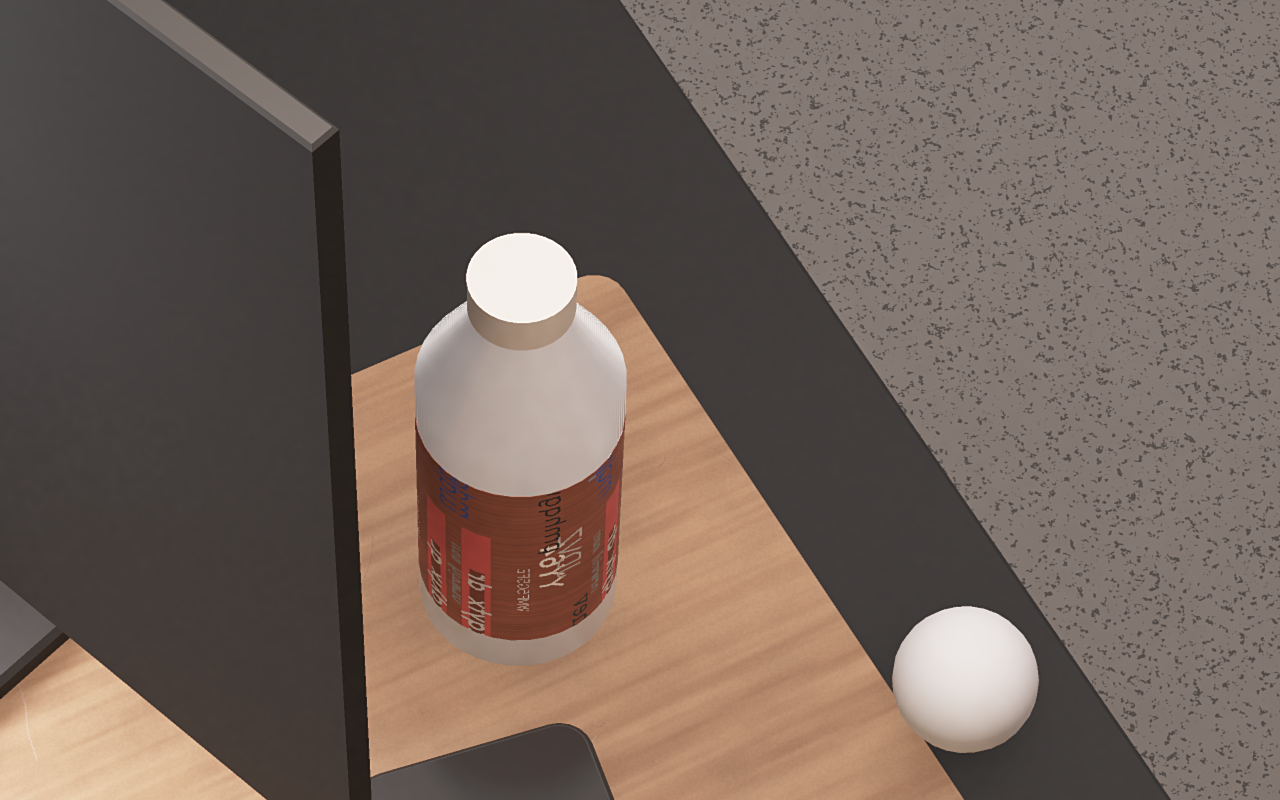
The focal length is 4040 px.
The bottle near 519,459 or the surface at 1247,225: which one is farther away from the camera?
=> surface at 1247,225
Guess how far the ball near 965,679 is from the lens. I need it in cm. Round it.
=> 116
Given the surface at 49,637 and the surface at 86,38, return the one farther from the camera.
=> surface at 49,637
